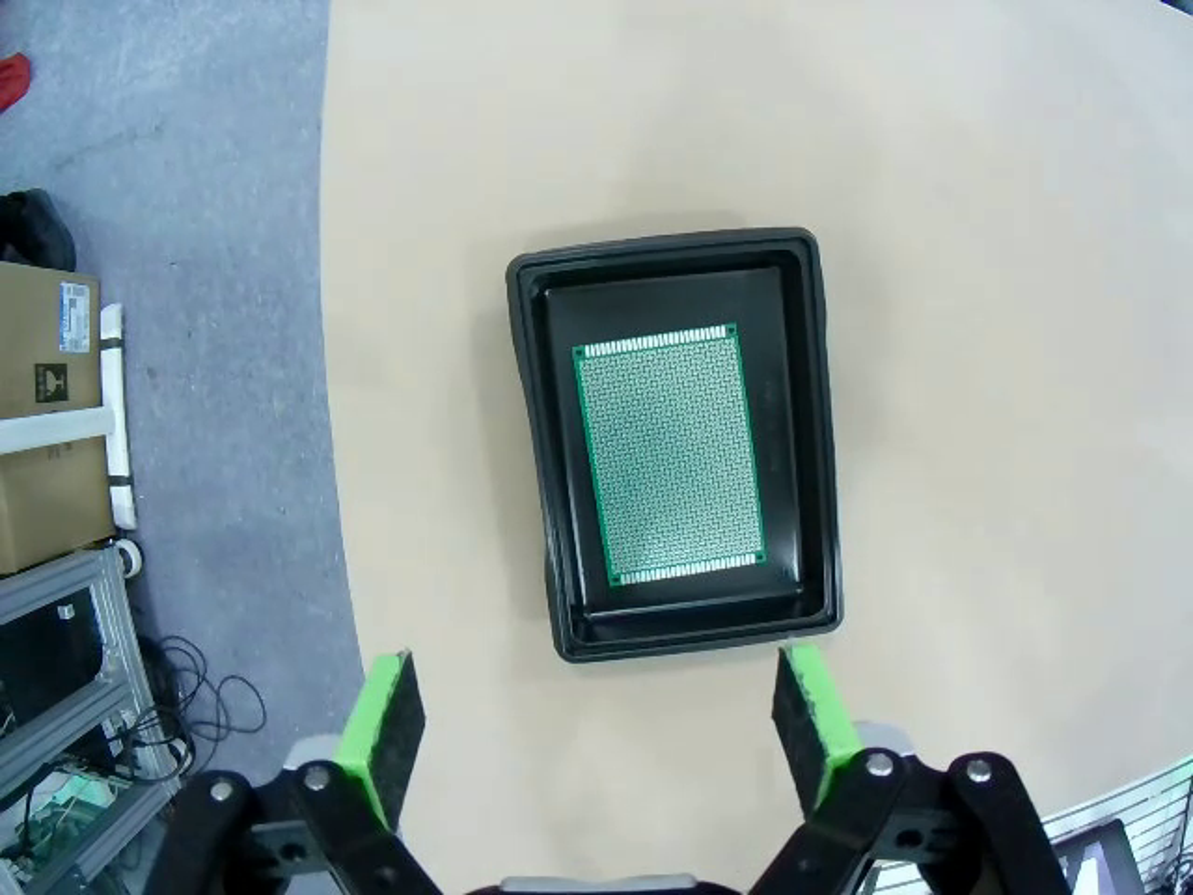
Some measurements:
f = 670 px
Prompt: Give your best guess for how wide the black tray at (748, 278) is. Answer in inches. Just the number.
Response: 5

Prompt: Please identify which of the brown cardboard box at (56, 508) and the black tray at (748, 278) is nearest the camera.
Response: black tray

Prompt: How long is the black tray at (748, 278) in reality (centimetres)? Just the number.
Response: 19

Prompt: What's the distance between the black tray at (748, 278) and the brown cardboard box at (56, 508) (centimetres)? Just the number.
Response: 135

